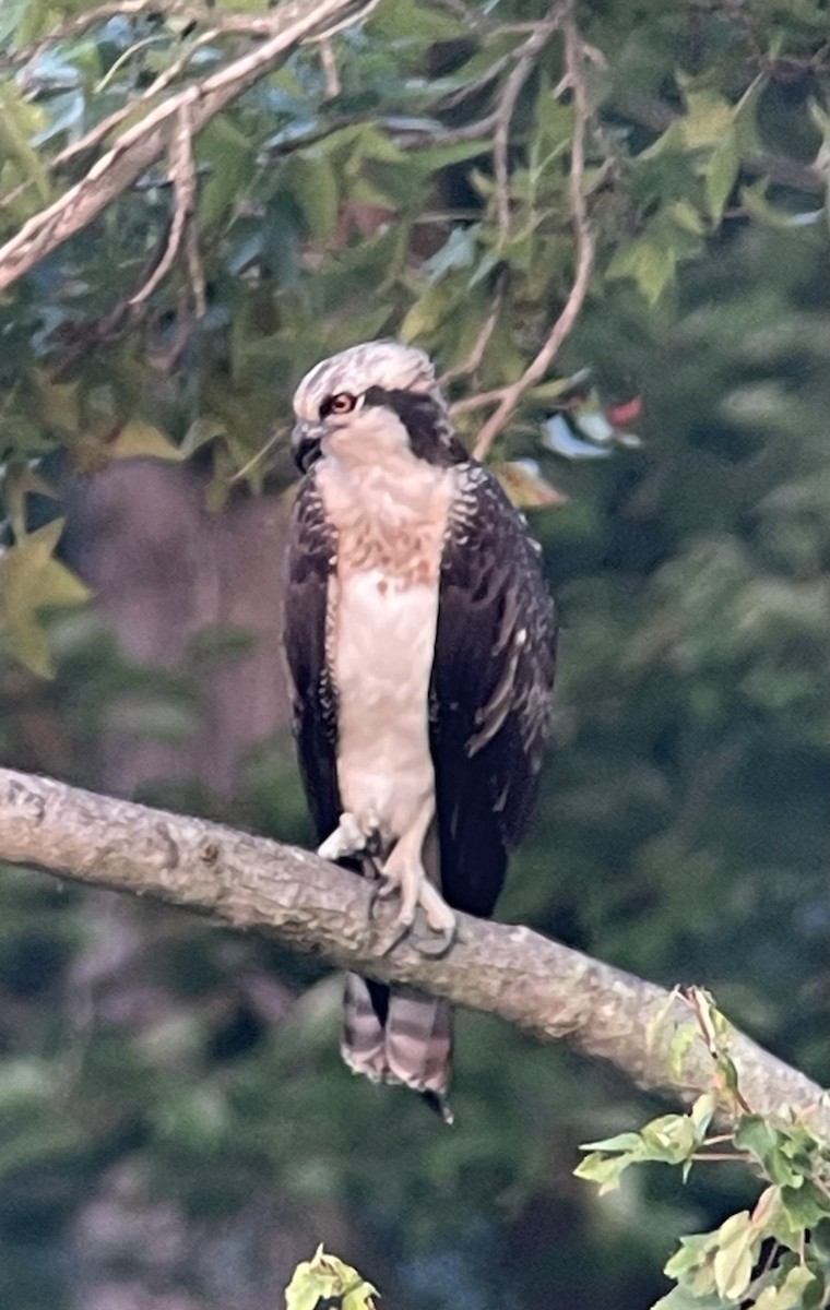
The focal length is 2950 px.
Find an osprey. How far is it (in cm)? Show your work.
Location: (411, 670)
Endpoints: (390, 341), (448, 1116)
Span in the image = sqrt((448 - 390)^2 + (1116 - 341)^2) = 777 px
Real span: about 53.0 cm
Distance from the camera = focal length * real span / span in the image = 2950 * 53.0 / 777 = 201.2 cm
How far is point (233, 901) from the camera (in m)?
1.79
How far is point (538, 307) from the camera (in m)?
2.11
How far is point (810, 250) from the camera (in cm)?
214.7
